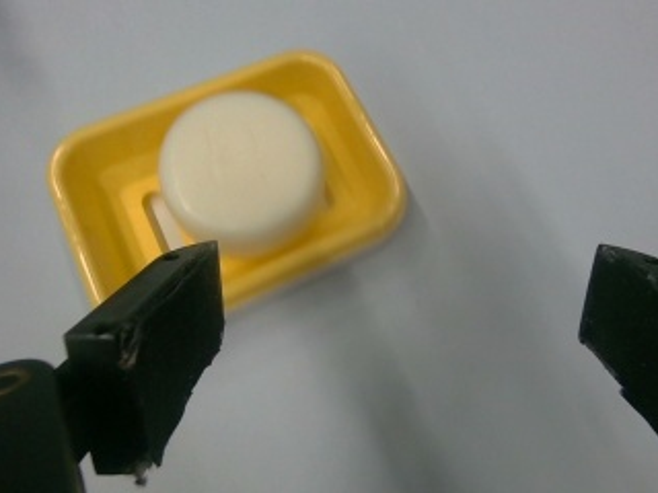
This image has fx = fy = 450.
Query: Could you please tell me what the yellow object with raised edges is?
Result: A small rectangular tray or dish
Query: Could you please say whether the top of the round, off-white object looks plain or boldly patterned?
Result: Plain, with no bold pattern
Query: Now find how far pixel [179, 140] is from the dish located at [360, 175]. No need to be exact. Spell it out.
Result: Three inches.
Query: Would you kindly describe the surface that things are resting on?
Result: They are resting on a plain, smooth, light grey surface.
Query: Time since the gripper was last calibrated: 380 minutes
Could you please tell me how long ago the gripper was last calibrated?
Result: 380 minutes ago
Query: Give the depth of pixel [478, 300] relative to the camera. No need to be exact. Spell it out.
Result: Eight inches.
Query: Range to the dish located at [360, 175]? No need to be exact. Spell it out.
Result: Eight inches.
